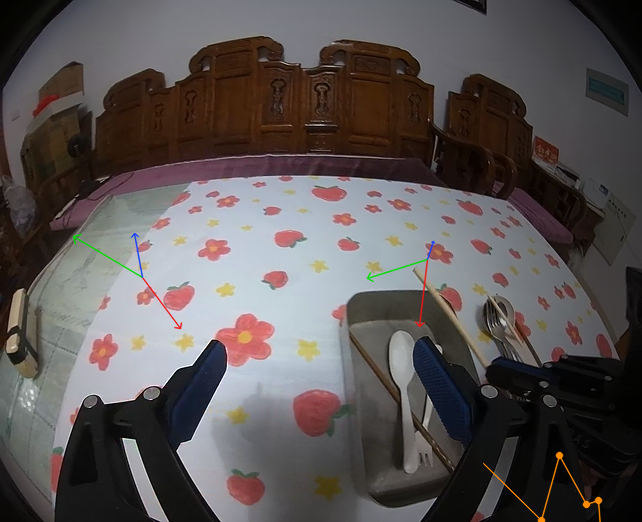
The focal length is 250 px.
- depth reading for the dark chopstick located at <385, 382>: 23.4 centimetres
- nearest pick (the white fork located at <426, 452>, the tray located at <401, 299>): the white fork
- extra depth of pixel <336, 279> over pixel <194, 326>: 7.2 centimetres
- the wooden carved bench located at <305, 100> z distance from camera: 101.0 centimetres
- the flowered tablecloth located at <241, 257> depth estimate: 37.1 centimetres
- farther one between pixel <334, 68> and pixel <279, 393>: pixel <334, 68>
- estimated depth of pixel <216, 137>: 107.2 centimetres
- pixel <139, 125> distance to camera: 97.1 centimetres
